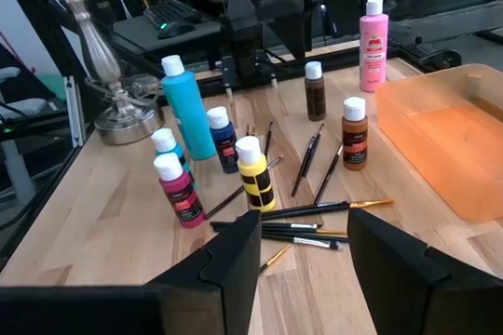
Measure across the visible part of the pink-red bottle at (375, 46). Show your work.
Real size ≈ 4.8 cm
Opposite edges: (360, 46), (387, 46)
Apparent size = 387 - 360 = 27 px
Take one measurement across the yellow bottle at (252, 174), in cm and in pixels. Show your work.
Real size ≈ 3.2 cm
Opposite edges: (242, 177), (269, 170)
Apparent size = √((269 - 242)² + (177 - 170)²) = 28 px
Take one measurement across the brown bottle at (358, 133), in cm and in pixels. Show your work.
Real size ≈ 3.1 cm
Opposite edges: (343, 133), (367, 133)
Apparent size = 367 - 343 = 24 px
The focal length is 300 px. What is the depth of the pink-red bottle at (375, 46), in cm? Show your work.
Depth = focal length · real size / apparent size = 300 · 4.8 / 27 = 53.3 cm
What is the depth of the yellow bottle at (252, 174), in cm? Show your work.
Depth = focal length · real size / apparent size = 300 · 3.2 / 28 = 34.3 cm
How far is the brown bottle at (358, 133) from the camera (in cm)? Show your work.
Depth = focal length · real size / apparent size = 300 · 3.1 / 24 = 38.8 cm
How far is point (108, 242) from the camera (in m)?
0.39
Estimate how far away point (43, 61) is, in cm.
308.3
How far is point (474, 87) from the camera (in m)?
0.50
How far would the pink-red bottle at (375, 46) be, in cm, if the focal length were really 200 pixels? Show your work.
Depth = focal length · real size / apparent size = 200 · 4.8 / 27 = 35.6 cm
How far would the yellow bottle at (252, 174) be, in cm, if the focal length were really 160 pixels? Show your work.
Depth = focal length · real size / apparent size = 160 · 3.2 / 28 = 18.3 cm
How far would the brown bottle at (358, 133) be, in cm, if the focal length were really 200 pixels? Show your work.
Depth = focal length · real size / apparent size = 200 · 3.1 / 24 = 25.8 cm
